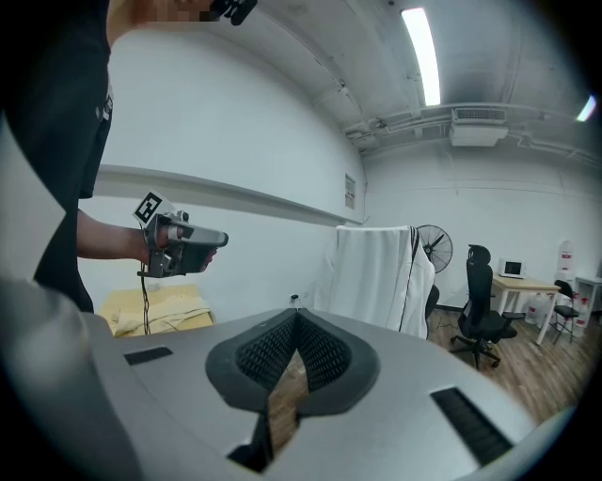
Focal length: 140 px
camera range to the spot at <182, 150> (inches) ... 26.7
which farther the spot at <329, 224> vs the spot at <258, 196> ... spot at <329, 224>
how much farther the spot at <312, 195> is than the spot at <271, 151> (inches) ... 17.2
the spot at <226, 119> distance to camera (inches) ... 33.4
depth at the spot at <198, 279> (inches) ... 36.4
